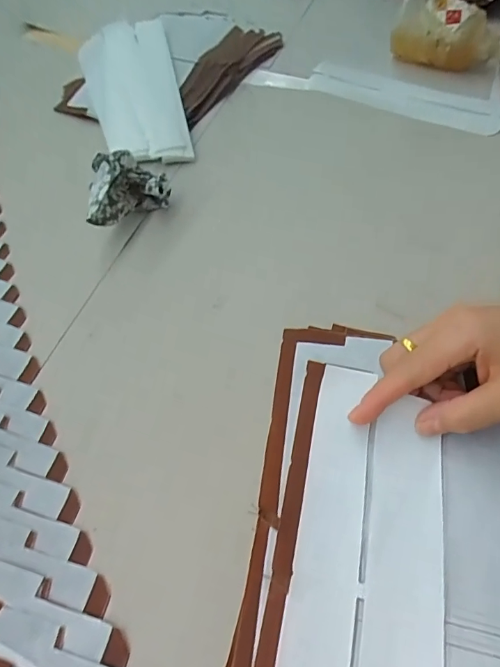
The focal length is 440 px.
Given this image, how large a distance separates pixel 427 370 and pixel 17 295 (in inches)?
11.28

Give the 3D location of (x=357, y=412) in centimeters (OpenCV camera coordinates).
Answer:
(6.0, 4.4, 24.9)

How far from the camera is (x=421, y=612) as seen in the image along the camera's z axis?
0.20 meters

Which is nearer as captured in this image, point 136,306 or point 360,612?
point 360,612

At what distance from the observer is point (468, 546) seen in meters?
0.22

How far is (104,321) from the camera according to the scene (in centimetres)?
31.6

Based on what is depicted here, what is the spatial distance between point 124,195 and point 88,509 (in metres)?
0.24

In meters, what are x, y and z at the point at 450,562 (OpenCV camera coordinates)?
(0.097, 0.110, 0.214)

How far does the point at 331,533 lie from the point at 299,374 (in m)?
0.10

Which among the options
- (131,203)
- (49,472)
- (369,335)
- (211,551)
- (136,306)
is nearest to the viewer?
(211,551)

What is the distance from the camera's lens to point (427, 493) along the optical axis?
0.763 feet

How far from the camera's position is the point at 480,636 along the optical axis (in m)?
0.20

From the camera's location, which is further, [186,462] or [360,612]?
[186,462]

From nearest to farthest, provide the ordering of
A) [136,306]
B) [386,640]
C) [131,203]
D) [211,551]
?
[386,640], [211,551], [136,306], [131,203]

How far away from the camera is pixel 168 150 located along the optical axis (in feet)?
1.38

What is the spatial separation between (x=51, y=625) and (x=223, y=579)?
0.269 ft

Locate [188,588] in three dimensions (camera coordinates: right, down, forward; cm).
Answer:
(-3.1, 12.6, 22.0)

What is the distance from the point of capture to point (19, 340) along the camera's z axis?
1.001 ft

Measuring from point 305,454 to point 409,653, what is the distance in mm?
98

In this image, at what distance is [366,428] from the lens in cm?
25.0

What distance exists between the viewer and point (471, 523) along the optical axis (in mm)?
223

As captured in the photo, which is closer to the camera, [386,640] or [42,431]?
[386,640]

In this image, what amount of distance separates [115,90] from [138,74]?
1.33 inches
